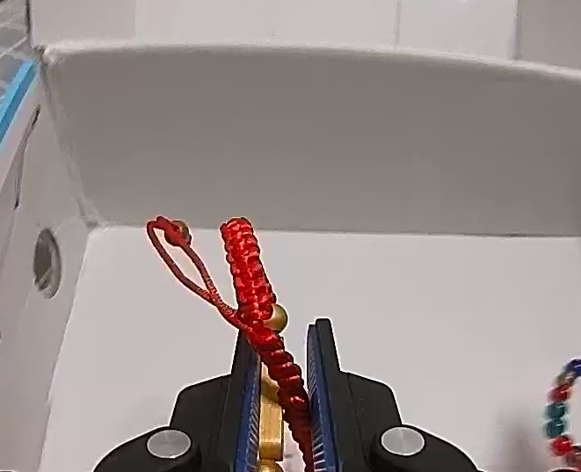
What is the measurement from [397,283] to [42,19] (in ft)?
0.755

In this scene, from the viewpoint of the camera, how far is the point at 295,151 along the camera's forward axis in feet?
0.880

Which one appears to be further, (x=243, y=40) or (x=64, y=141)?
(x=64, y=141)

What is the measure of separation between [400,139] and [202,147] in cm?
9.9

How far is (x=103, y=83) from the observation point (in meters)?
0.232

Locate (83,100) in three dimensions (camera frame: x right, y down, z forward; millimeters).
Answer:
(-99, -64, 238)

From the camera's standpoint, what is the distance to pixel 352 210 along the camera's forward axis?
30.2 centimetres

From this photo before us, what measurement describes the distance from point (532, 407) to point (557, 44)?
0.287 metres

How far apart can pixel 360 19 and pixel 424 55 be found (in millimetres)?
235

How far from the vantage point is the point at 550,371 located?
0.860 ft

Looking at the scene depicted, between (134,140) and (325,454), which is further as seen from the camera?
(134,140)

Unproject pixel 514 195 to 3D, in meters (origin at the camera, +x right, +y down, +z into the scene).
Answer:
(0.130, -0.023, 0.294)

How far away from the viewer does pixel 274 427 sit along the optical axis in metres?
0.110

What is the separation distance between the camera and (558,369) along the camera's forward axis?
0.864 ft

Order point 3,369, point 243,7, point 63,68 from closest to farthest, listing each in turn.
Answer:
point 3,369 < point 63,68 < point 243,7

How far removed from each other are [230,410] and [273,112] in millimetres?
183

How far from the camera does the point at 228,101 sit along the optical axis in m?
0.243

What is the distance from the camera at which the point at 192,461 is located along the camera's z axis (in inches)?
2.91

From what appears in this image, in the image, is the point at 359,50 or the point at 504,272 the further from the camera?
the point at 504,272

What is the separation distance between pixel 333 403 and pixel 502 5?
1.522ft

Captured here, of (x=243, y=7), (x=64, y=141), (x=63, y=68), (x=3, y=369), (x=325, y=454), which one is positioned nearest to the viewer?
(x=325, y=454)

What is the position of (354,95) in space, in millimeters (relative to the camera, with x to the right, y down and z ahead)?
(30, -65, 242)

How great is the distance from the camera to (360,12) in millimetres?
436
